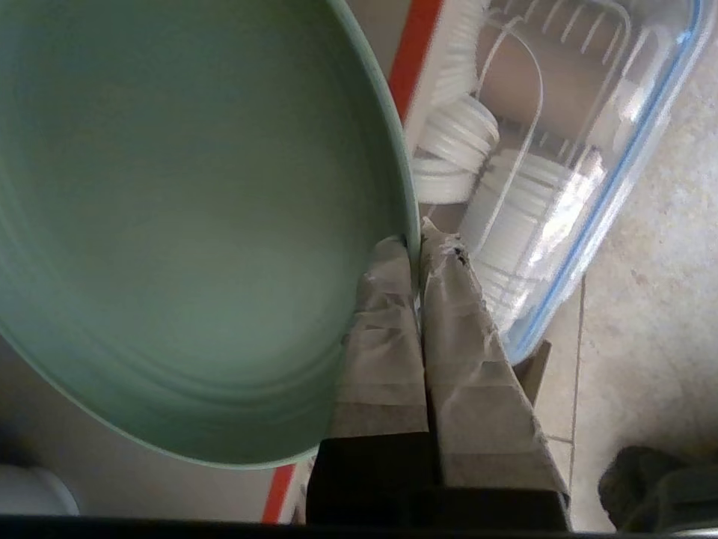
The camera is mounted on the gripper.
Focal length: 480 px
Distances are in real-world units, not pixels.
As the crow flies, the spot at pixel (286,120) to the spot at pixel (9,491) is 30.9 cm.
A string stretched from the spot at pixel (671,243) to the spot at pixel (189,272) would measure 56.4 cm.
As far as I can tell, the spot at pixel (671,243) is 55.2 cm from the camera.
The camera is separated from the spot at pixel (189,272) by 19.0 cm.
